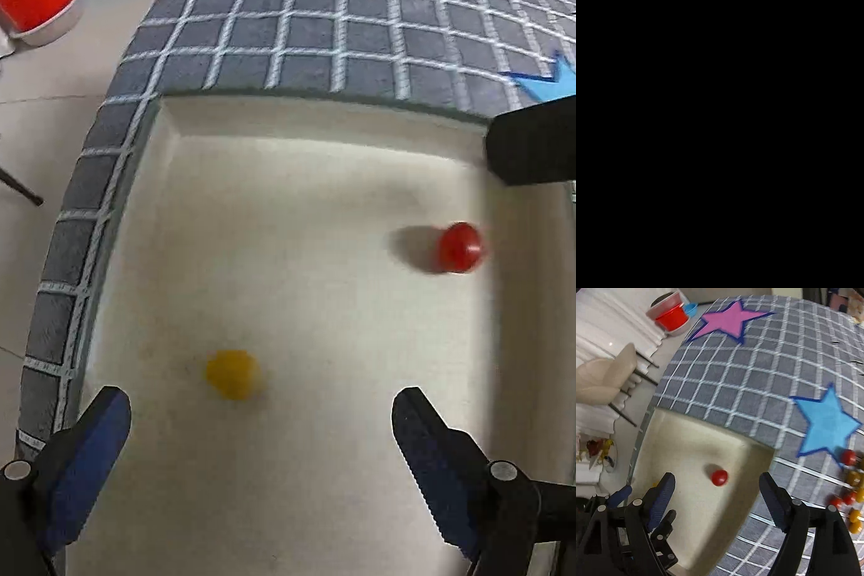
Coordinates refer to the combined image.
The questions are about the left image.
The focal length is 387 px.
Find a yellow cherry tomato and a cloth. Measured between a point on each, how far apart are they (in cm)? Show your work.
Yellow cherry tomato: pixel (231, 373), depth ≈ 15.3 cm
Cloth: pixel (381, 9), depth ≈ 21.7 cm
Gap in the image plane ≈ 25.5 cm
Depth gap = 21.7 − 15.3 = 6.4 cm
Total distance = √(gap in the image plane² + depth gap²) = √(25.5² + 6.4²) = 26.3 cm
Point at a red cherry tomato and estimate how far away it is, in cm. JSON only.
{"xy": [460, 248], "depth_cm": 14.7}
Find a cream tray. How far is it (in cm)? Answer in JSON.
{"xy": [319, 155], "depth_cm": 18.7}
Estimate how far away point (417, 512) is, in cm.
13.5
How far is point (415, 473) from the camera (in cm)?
8.5
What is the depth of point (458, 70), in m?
0.195
